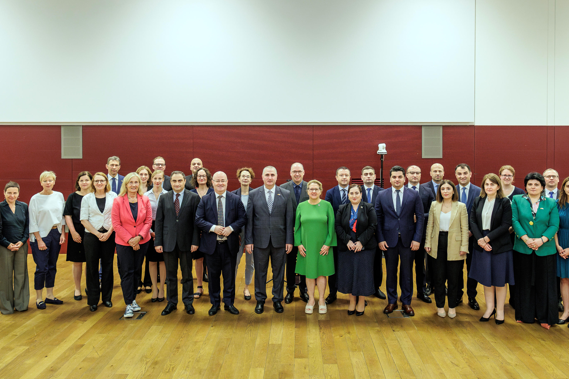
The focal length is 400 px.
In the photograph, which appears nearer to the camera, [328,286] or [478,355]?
[478,355]

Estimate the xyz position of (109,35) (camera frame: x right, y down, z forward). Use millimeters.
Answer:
(-3396, -3015, 7743)

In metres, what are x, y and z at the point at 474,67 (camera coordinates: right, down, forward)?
(3.76, -2.41, 7.68)

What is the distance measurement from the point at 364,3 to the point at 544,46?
3.66m

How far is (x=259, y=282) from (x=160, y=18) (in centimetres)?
576

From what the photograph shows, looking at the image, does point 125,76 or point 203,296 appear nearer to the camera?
point 203,296

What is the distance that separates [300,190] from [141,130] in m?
4.15

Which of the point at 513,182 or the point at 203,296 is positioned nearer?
the point at 203,296

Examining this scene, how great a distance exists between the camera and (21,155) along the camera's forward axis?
7.89 m

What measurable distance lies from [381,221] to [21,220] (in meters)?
4.12

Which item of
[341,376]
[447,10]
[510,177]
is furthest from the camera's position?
[447,10]

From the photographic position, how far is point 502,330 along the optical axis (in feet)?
13.5

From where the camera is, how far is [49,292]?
501cm

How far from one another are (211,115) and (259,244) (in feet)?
13.1

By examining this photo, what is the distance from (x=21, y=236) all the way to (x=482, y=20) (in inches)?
333

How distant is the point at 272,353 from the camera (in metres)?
3.69

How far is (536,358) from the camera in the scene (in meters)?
3.52

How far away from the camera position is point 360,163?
787 cm

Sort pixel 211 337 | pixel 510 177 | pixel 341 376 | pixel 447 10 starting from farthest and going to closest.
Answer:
pixel 447 10, pixel 510 177, pixel 211 337, pixel 341 376

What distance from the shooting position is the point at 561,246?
13.6 feet

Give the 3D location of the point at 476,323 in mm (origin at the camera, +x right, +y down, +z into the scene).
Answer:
(2056, 1433, 4285)

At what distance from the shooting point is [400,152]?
784 cm

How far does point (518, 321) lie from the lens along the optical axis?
14.1 feet
